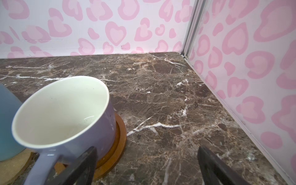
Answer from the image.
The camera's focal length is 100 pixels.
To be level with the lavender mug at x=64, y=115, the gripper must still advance 6 cm.
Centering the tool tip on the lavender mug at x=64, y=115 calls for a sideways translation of 12 cm left.
